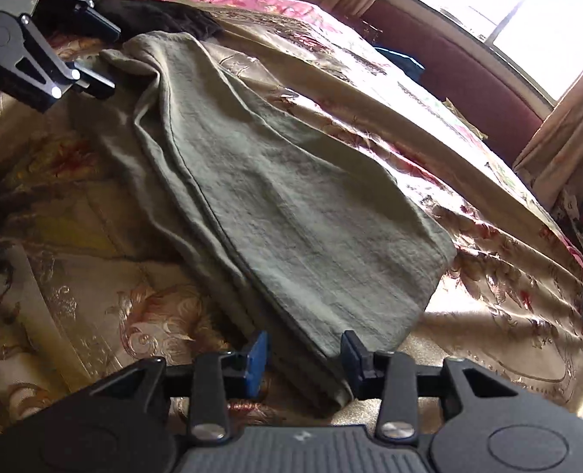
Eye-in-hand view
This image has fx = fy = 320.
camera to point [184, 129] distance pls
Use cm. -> 21.9 cm
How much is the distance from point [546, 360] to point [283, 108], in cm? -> 44.5 cm
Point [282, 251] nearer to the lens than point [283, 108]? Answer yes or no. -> yes
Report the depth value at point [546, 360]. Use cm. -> 26.7 cm
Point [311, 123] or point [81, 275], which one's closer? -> point [81, 275]
